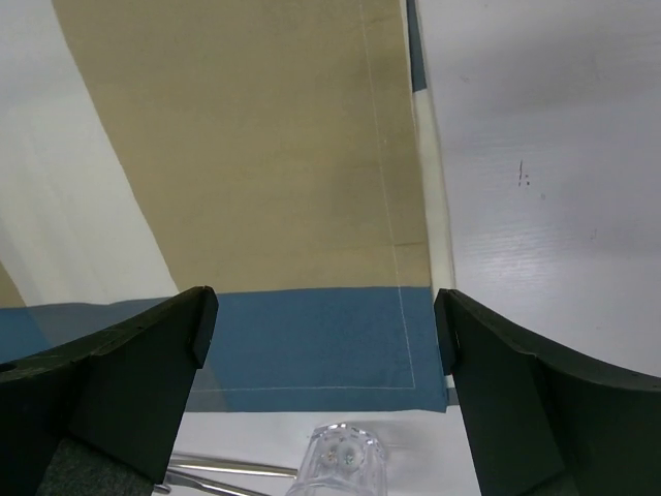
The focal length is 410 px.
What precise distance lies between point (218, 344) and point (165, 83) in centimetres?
18.1

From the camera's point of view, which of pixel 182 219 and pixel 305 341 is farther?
pixel 305 341

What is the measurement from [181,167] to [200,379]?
0.172 meters

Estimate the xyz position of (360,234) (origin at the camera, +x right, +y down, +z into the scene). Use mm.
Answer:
(13, -6, 241)

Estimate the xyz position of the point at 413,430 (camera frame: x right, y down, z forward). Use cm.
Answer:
(5.6, 14.1, 30.7)

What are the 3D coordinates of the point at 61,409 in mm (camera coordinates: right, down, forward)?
(-50, 30, 73)

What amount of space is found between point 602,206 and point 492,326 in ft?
0.501

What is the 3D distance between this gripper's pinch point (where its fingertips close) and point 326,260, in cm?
10.4

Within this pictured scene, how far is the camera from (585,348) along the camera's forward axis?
0.823 feet

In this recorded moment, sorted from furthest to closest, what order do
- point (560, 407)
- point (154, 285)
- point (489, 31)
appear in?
point (154, 285), point (489, 31), point (560, 407)

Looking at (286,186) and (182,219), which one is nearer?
(286,186)

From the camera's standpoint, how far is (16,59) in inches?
8.88

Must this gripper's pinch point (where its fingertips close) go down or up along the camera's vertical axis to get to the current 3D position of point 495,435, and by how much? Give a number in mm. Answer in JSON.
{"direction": "down", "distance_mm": 28}

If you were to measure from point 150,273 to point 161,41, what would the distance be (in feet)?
0.488

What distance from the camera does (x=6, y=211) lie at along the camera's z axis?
27.4 centimetres

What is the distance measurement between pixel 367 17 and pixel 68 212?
0.224 metres

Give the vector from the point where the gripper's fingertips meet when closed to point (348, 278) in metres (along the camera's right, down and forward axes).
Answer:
(0.011, 0.002, 0.107)

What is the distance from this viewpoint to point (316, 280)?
260 mm

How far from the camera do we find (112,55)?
21.7 cm

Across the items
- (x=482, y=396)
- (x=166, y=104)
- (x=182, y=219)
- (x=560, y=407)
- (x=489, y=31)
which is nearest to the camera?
(x=560, y=407)

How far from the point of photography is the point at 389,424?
0.308 metres

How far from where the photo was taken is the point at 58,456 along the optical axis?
72 millimetres

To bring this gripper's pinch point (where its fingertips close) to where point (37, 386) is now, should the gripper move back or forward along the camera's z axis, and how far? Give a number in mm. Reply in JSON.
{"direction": "back", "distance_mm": 82}

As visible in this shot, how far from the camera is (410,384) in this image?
0.285 m

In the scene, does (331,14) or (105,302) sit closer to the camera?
(331,14)

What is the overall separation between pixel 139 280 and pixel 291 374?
12.8cm

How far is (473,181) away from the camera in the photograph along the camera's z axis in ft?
0.713
